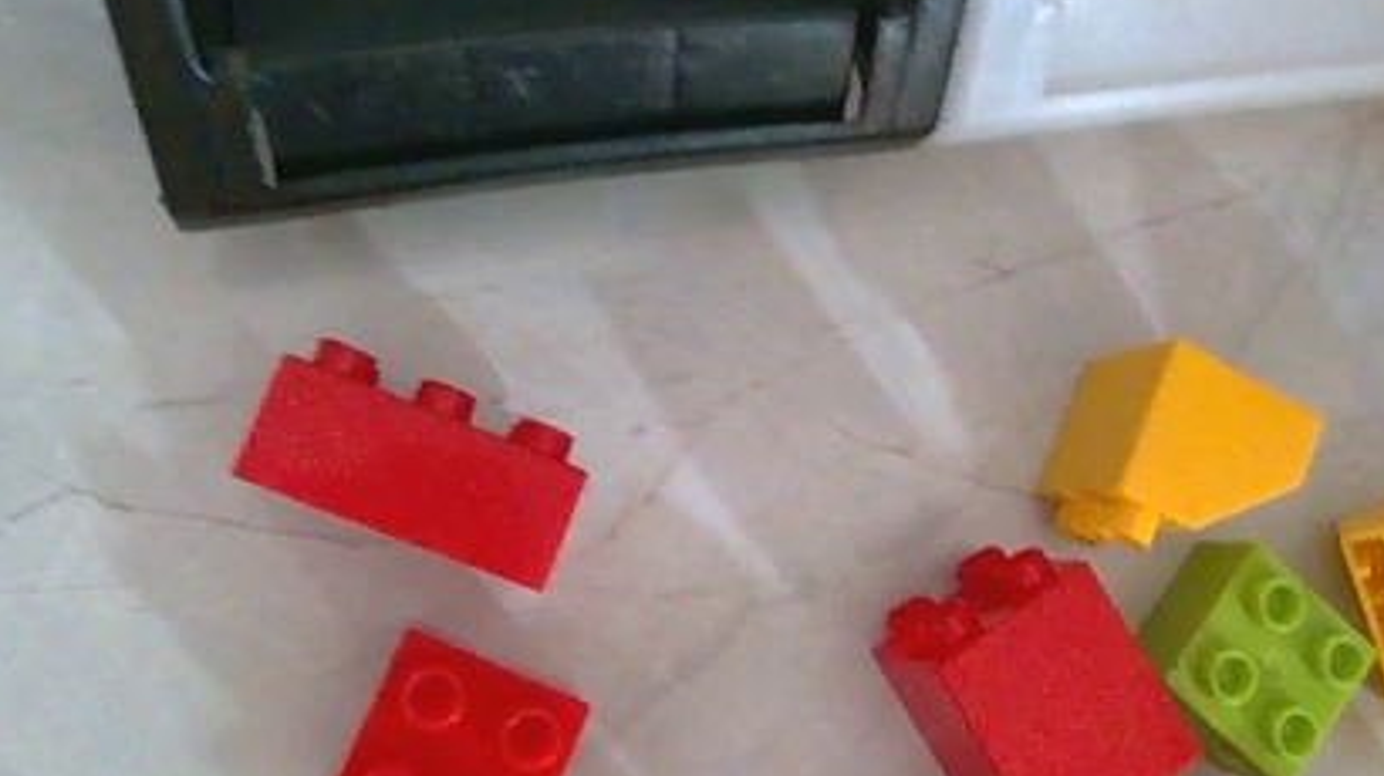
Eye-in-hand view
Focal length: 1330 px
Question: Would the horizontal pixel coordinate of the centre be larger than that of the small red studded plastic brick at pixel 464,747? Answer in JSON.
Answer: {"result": "yes"}

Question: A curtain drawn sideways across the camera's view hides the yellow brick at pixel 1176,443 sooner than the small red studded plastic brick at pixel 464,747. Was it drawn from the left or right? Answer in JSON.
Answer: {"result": "right"}

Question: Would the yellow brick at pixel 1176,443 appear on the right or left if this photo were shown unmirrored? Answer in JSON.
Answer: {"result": "right"}

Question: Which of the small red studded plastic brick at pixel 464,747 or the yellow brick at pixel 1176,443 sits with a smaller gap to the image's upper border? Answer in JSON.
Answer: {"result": "the yellow brick"}

